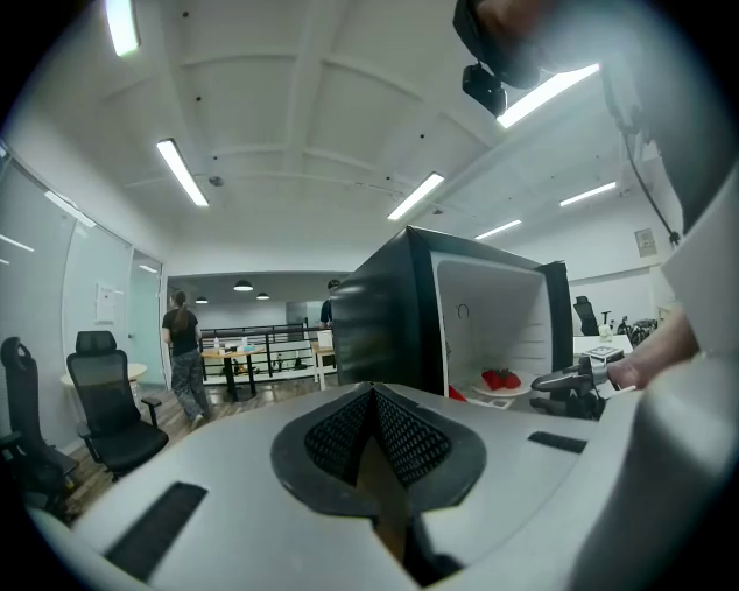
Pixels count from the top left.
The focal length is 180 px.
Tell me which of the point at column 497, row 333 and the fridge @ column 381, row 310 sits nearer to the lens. The fridge @ column 381, row 310
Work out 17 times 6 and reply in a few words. It's 102.
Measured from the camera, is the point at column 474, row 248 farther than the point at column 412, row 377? Yes
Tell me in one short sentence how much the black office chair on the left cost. I can't tell the chair's price from a photo.
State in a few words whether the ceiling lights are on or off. They are on.
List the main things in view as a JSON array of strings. ["fridge", "strawberries", "plate", "office chairs", "people", "tables", "ceiling lights", "glass wall", "railing", "gripper"]
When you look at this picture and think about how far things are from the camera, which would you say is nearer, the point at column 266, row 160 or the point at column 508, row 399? The point at column 508, row 399
